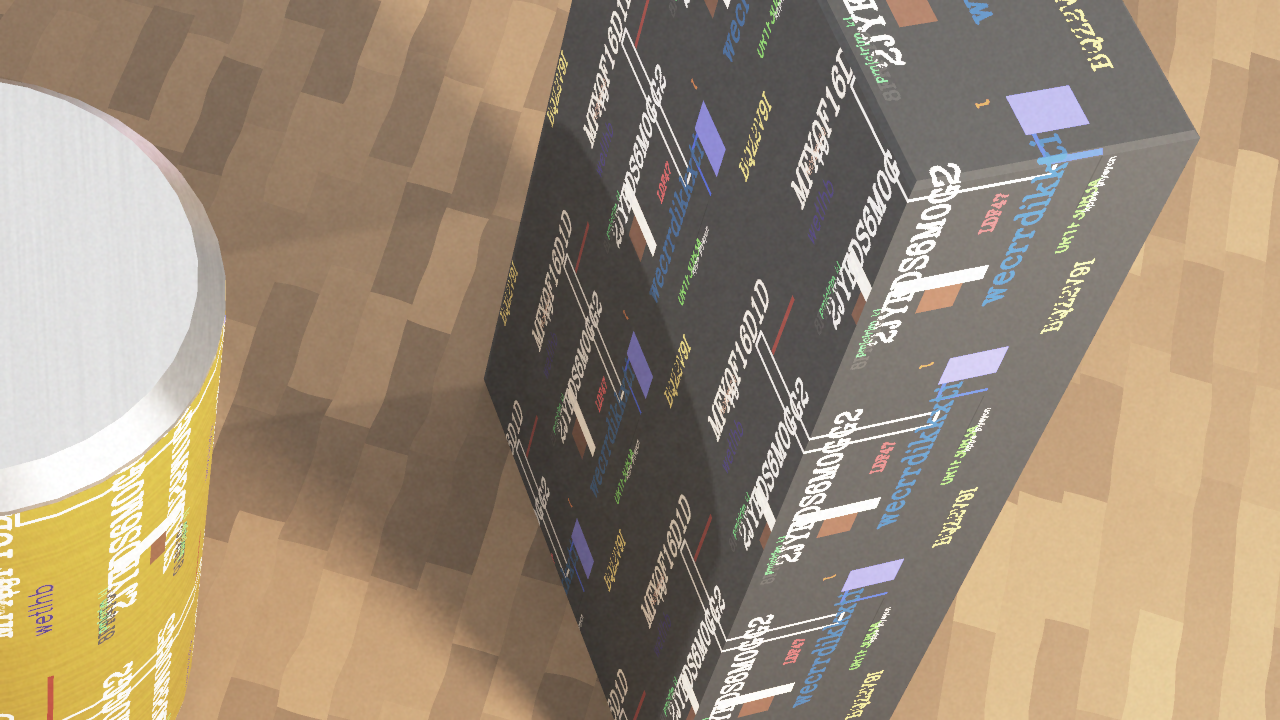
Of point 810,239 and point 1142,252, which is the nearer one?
point 810,239

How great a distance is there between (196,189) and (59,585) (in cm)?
15.9

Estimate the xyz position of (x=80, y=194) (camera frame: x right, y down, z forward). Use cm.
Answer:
(-7.7, -2.3, 38.9)

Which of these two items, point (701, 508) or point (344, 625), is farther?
point (344, 625)

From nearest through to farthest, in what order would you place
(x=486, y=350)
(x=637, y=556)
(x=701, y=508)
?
1. (x=701, y=508)
2. (x=637, y=556)
3. (x=486, y=350)

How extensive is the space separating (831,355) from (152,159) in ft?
0.33

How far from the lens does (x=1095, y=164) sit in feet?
1.13

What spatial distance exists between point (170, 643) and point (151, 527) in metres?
0.04

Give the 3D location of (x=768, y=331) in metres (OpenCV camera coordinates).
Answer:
(0.017, -0.004, 0.384)

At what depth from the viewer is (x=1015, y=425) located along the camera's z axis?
1.298 feet

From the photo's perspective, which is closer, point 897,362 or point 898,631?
point 897,362

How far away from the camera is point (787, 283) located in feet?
1.23

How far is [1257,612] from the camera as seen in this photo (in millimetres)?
519

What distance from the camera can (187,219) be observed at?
390 mm

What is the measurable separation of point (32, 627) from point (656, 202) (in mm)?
108

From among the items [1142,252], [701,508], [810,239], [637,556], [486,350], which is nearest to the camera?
[810,239]

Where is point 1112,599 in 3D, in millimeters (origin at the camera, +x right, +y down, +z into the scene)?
(86, 44, 515)

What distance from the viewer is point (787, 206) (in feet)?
1.21

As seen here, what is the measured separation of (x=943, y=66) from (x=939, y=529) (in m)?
0.09

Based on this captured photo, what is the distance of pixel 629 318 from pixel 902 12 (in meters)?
0.10

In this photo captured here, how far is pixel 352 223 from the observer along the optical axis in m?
0.53

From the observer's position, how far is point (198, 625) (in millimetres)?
479

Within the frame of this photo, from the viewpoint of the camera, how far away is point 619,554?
46.2 cm
